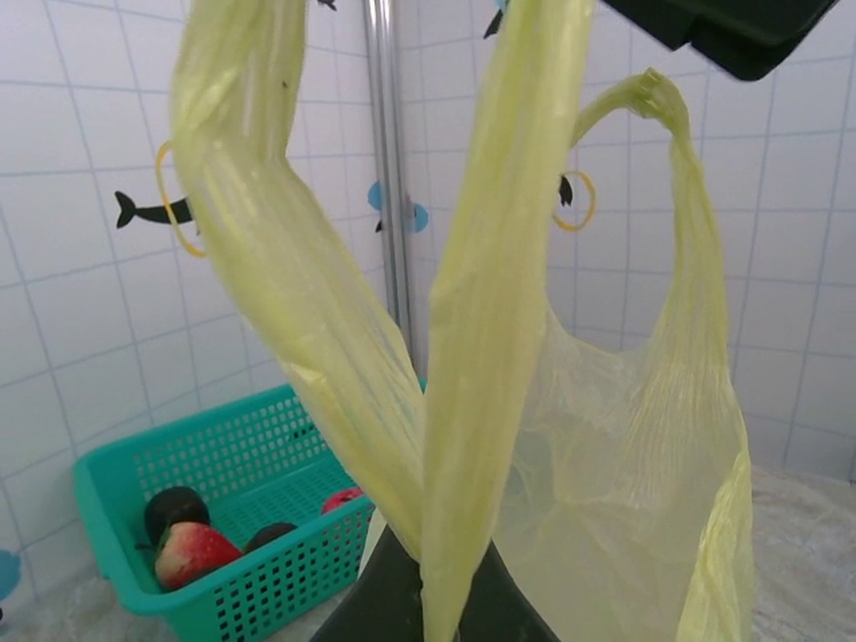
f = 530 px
(1) left or right: which way does the bag handle at 488,335 go to reach the red fruit at 190,553?
Solution: Left.
(2) Does the bag handle at 488,335 have to move farther from or closer to the camera to get to the red fruit at 190,553?
Solution: Farther.
(3) To bring the bag handle at 488,335 over to the red fruit at 190,553, does the robot need to move it down or up in the image?
Solution: Down.
